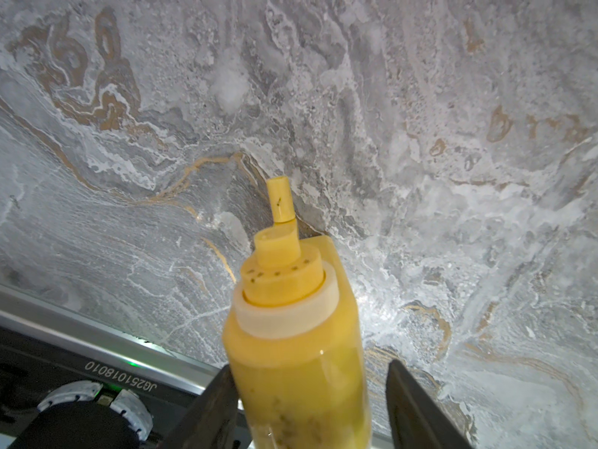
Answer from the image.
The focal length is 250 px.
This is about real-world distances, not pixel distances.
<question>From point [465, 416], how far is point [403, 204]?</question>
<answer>around 17.6 cm</answer>
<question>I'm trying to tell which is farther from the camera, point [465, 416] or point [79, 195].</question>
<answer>point [465, 416]</answer>
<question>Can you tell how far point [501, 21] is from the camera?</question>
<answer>around 11.5 cm</answer>
